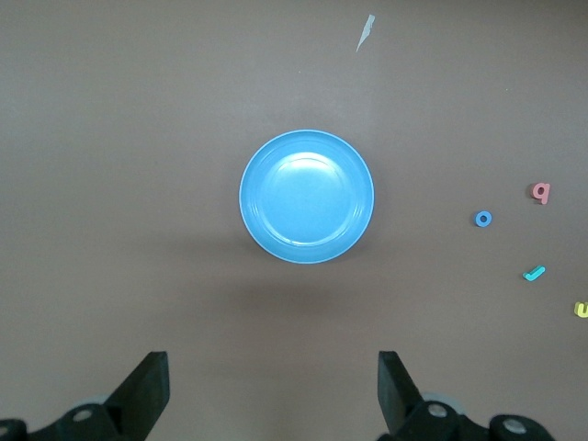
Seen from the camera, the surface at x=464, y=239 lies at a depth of 56.3 cm.
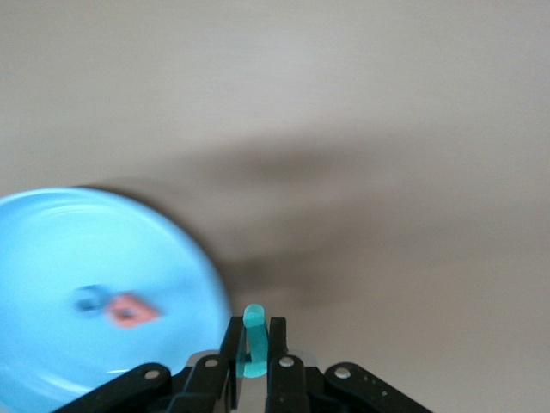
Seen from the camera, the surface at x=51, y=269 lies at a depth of 24.2 cm.
